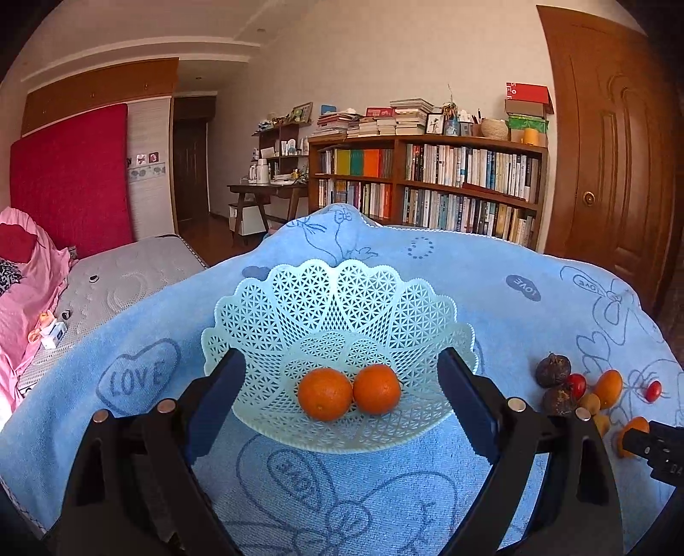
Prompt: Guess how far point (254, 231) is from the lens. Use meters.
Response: 3.012

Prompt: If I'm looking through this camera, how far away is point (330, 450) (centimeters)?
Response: 11.0

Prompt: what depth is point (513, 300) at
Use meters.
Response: 0.328

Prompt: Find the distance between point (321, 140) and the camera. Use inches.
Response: 68.2

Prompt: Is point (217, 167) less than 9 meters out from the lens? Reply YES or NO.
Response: YES

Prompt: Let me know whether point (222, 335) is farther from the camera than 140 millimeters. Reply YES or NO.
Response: YES

